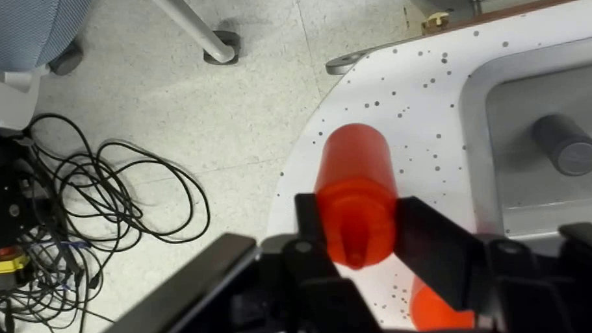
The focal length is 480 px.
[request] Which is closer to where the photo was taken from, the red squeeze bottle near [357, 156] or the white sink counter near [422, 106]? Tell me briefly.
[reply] The red squeeze bottle.
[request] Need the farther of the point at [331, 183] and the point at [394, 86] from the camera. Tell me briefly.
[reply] The point at [394, 86] is deeper.
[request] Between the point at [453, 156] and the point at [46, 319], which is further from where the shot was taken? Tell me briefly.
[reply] The point at [46, 319] is further.
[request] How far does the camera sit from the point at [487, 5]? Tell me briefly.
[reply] Maybe 0.386 m.
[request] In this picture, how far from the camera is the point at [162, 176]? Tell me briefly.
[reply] Roughly 1.038 m.
